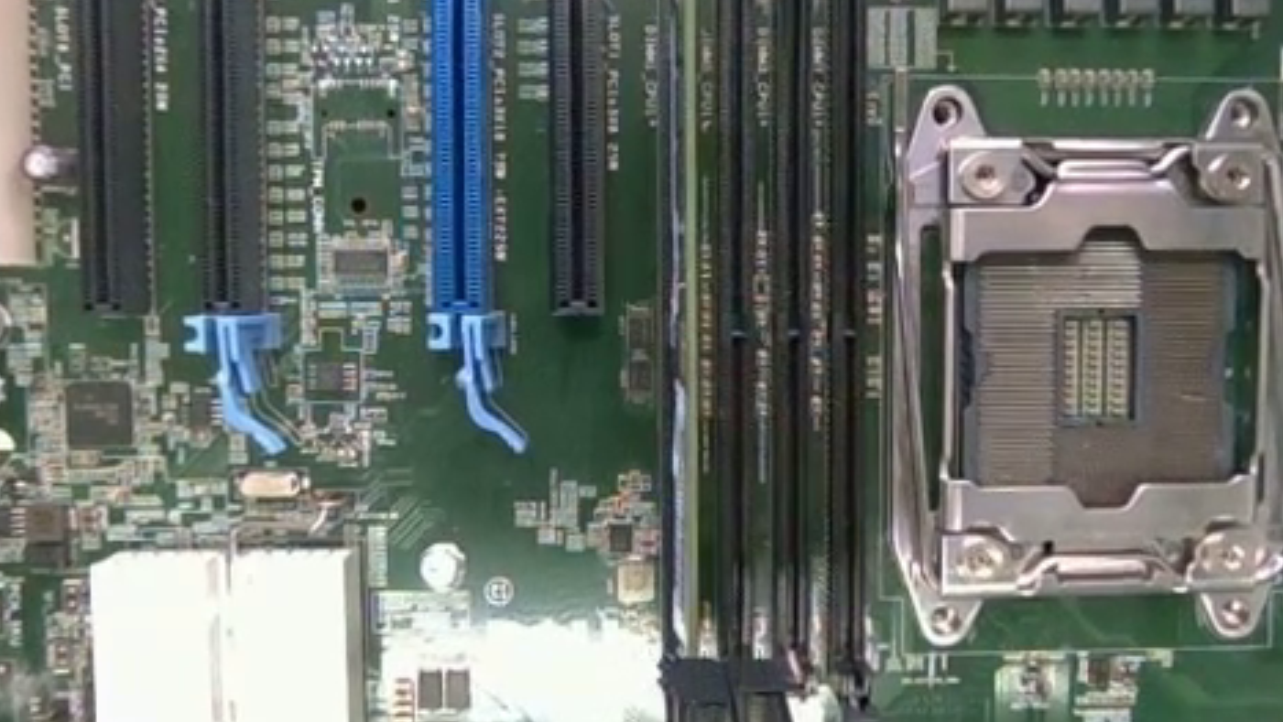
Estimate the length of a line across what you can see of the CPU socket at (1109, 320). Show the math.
Actual size ≈ 8.3 cm
Edges: (1109, 141), (1109, 594)
Size in the image = 594 - 141 = 453 px
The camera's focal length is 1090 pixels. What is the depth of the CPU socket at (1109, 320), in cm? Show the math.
Depth = focal length · actual size / size in the image = 1090 · 8.3 / 453 = 20.0 cm
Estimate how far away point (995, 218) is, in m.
0.192
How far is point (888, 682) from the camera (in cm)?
20.3
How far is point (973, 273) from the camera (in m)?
0.196
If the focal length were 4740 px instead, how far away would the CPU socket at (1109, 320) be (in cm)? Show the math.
Depth = focal length · actual size / size in the image = 4740 · 8.3 / 453 = 86.8 cm
